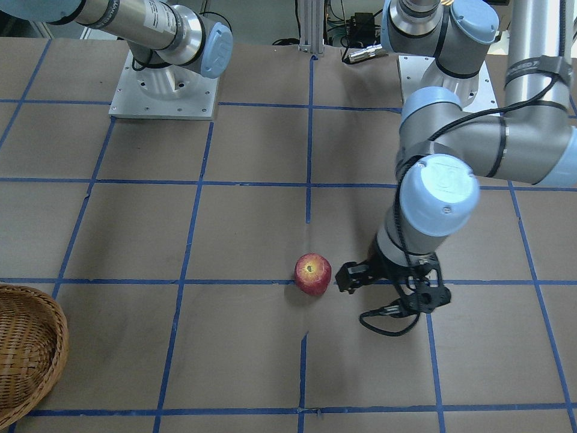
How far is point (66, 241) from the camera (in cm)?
87.4
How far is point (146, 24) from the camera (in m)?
0.724
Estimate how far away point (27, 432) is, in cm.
69.7
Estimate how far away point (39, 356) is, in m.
0.741
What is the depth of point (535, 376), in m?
0.783
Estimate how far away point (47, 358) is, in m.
0.736
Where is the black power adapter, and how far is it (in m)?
(362, 25), 2.219 m
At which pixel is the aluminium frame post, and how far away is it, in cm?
(311, 12), 108.8 cm
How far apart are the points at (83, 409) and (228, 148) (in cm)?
60.7
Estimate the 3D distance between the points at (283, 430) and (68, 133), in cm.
86.0
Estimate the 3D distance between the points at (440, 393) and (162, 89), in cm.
93.4
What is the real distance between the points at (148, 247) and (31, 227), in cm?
25.8
